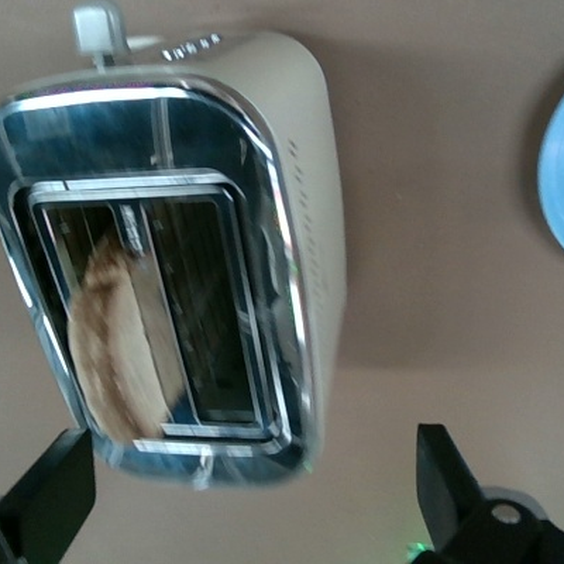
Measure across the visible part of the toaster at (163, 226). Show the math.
Physical size ≈ 30.4 cm
Opposite edges: (151, 38), (180, 479)
Size in pixels = √((180 − 151)² + (479 − 38)²) = 442 px
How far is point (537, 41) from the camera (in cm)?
35.8
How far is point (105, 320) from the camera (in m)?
0.243
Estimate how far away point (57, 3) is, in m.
0.400
